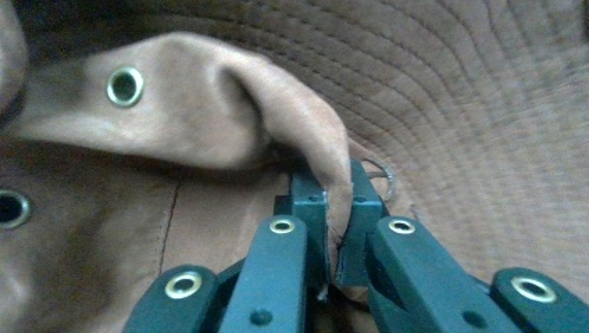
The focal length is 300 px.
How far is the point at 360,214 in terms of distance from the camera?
0.288ft

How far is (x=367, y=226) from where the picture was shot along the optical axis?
0.292ft

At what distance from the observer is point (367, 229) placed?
8.9 centimetres

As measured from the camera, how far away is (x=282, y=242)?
71 mm

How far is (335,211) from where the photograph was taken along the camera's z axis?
8.8 centimetres
